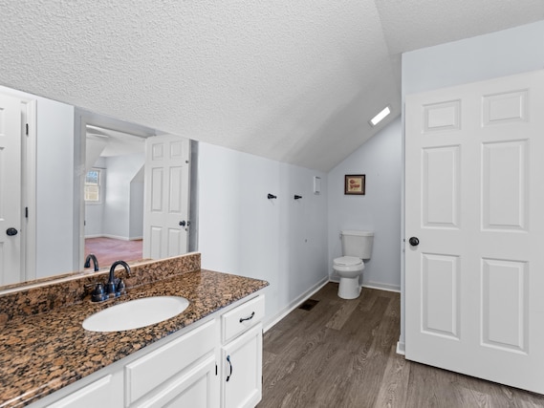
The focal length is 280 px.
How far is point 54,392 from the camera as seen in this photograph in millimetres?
663

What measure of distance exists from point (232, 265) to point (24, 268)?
134 cm

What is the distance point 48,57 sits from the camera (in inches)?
38.2

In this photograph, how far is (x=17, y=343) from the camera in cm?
84

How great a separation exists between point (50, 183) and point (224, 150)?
117cm

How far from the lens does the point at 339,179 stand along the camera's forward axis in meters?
4.13

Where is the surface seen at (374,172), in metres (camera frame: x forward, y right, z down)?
(3.88, 1.42, -0.44)

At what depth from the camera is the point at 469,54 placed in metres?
2.09

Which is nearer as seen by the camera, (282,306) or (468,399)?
(468,399)

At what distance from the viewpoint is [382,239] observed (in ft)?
12.6

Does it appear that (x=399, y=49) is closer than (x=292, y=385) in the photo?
No

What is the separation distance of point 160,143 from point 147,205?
0.37 m

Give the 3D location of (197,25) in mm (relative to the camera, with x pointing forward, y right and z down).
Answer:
(1141, -308, -737)

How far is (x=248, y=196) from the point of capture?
2.40m

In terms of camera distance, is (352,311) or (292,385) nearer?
(292,385)

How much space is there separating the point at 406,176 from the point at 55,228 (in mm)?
2230

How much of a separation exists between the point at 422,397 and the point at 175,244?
183cm

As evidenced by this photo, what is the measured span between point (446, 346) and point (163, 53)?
2.55 m

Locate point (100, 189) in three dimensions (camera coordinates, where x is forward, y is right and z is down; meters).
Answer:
(1.32, -0.82, -0.07)

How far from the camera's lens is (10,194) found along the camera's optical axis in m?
1.01

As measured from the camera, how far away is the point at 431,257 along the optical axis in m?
2.08

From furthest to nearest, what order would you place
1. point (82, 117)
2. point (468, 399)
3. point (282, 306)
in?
point (282, 306) > point (468, 399) > point (82, 117)

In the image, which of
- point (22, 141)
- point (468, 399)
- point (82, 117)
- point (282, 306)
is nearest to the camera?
point (22, 141)
